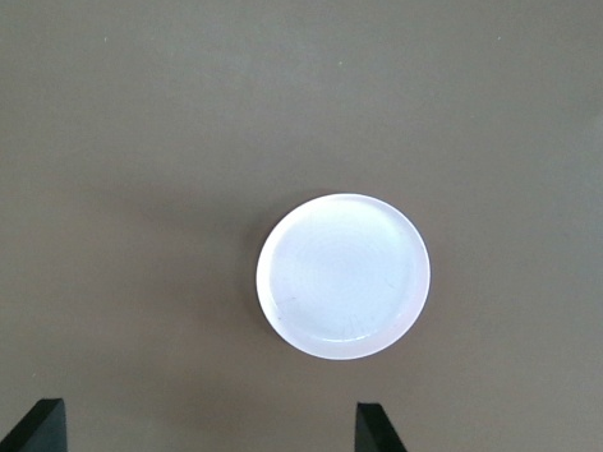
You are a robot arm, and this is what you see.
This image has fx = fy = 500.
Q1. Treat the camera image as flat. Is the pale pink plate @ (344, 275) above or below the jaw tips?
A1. above

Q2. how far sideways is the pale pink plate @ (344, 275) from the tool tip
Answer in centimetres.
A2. right by 11.9 cm

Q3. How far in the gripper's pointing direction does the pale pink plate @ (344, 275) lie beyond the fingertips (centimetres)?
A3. 37.7 cm

